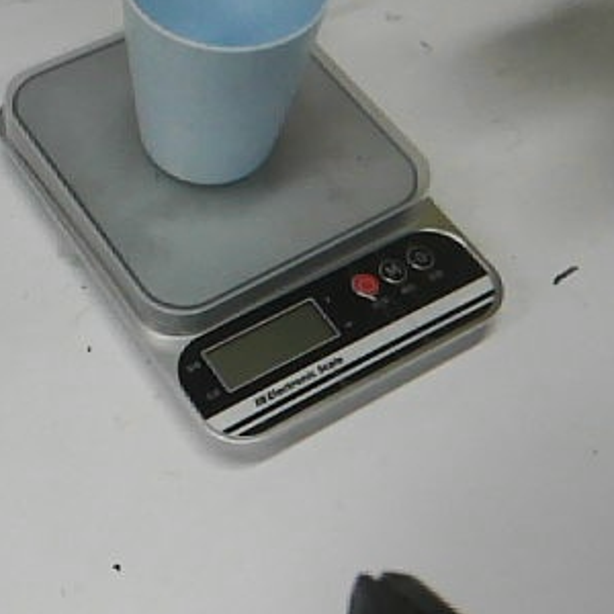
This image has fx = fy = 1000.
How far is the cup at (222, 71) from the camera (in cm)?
37.3
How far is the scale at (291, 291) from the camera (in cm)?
45.0
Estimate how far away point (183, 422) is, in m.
0.40
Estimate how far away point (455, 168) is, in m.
0.47
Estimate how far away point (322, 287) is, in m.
0.41
